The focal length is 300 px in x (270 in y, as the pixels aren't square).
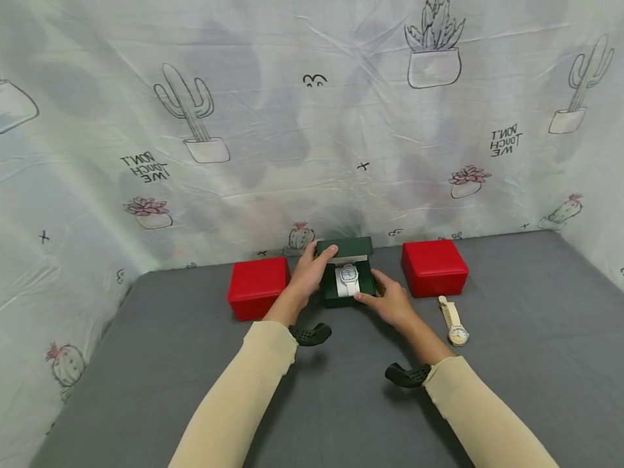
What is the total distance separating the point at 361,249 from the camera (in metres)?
0.559

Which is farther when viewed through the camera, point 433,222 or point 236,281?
point 433,222

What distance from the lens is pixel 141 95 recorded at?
0.456m

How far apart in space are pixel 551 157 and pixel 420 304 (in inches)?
16.06

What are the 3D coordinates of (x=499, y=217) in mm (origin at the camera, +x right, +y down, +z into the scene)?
(429, -41, 651)

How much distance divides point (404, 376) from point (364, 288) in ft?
0.685

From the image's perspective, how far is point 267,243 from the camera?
698mm

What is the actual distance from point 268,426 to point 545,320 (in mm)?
505

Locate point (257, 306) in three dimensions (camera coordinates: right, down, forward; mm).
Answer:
(-99, 146, 570)

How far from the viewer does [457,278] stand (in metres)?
0.548

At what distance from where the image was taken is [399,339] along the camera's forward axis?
0.521 m

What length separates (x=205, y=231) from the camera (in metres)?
0.660

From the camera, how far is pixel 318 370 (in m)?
0.498

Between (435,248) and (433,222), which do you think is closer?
(435,248)

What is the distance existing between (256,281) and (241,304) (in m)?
0.051

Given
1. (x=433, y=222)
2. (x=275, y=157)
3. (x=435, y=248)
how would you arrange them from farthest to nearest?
(x=433, y=222) > (x=435, y=248) > (x=275, y=157)

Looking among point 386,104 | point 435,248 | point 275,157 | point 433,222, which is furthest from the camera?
point 433,222

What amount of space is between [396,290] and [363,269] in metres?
0.117

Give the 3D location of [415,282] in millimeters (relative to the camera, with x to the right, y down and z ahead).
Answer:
(197, 102, 559)

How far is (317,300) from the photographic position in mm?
599

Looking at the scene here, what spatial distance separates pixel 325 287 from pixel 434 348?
23.3 cm

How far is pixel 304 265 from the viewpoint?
52.6 centimetres

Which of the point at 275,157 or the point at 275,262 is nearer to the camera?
the point at 275,157
